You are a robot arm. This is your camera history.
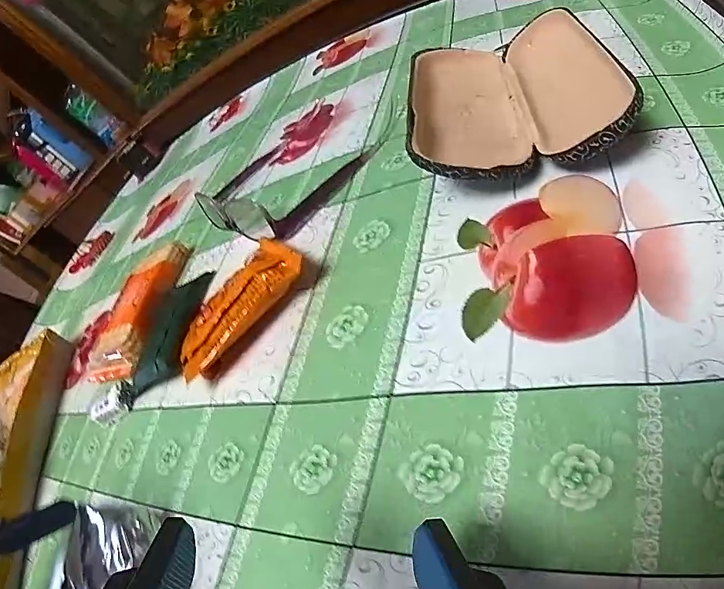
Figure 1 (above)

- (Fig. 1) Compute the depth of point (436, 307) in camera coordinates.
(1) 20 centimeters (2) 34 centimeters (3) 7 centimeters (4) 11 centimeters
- 1
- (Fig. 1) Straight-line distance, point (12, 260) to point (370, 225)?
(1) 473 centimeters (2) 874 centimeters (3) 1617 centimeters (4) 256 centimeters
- 4
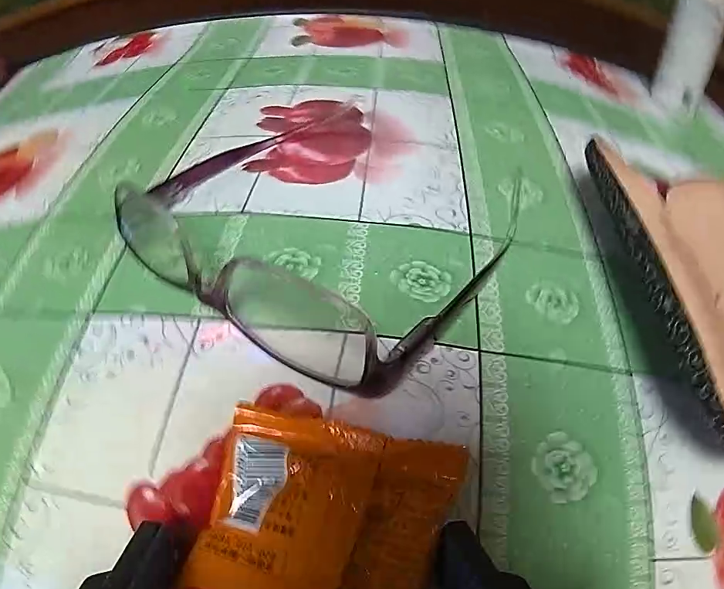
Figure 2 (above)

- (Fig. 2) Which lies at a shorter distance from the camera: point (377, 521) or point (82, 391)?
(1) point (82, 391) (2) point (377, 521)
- 2
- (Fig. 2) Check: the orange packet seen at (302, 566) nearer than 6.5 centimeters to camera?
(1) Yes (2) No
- 2
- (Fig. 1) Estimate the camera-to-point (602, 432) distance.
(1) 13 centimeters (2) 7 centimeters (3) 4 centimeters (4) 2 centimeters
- 1
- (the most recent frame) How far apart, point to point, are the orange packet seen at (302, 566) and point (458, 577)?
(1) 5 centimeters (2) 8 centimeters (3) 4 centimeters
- 3
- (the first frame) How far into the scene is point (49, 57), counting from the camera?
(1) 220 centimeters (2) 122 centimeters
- 2
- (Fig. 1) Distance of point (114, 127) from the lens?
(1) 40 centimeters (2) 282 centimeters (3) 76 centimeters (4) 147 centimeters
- 4
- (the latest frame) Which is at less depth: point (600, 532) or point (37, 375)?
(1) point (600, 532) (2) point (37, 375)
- 1
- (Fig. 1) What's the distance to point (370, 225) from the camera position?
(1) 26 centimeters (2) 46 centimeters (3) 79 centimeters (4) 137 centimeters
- 1
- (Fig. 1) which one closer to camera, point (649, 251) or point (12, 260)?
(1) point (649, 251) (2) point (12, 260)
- 1
